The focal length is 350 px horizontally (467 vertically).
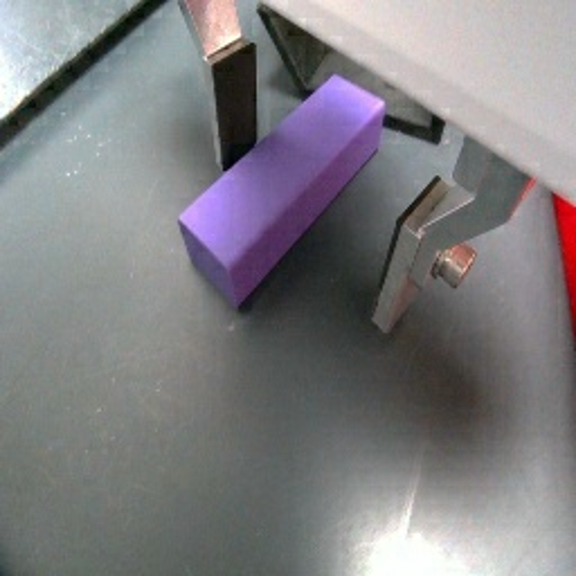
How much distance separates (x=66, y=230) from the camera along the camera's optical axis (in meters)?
0.169

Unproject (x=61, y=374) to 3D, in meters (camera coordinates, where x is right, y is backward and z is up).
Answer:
(-0.084, -0.134, -0.024)

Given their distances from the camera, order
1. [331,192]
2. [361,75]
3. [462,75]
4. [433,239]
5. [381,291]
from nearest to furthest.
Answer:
[462,75] → [433,239] → [381,291] → [331,192] → [361,75]

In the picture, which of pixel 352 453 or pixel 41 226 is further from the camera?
pixel 41 226

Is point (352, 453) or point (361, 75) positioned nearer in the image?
point (352, 453)

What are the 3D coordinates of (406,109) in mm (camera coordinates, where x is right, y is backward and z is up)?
(66, -186, 72)

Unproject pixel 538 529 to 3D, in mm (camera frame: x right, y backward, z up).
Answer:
(75, -102, -52)

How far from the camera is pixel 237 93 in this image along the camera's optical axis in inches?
6.29

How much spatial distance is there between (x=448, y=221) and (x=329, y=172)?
0.063 metres

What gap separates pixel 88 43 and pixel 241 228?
184 millimetres

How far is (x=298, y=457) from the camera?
0.115 metres

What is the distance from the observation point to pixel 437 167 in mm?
174

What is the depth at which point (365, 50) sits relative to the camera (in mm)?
69

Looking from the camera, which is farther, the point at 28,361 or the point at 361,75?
the point at 361,75

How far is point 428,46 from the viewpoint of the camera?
6.1cm

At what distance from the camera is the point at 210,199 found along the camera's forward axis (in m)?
0.143

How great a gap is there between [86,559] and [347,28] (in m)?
0.128

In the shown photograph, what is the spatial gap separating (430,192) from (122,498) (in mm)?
123

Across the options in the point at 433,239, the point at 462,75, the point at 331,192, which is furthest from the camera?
the point at 331,192

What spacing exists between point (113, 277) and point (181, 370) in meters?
0.050

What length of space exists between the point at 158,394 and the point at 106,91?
0.172 m

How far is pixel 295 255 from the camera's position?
0.504 ft

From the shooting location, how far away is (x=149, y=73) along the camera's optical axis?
0.232 meters
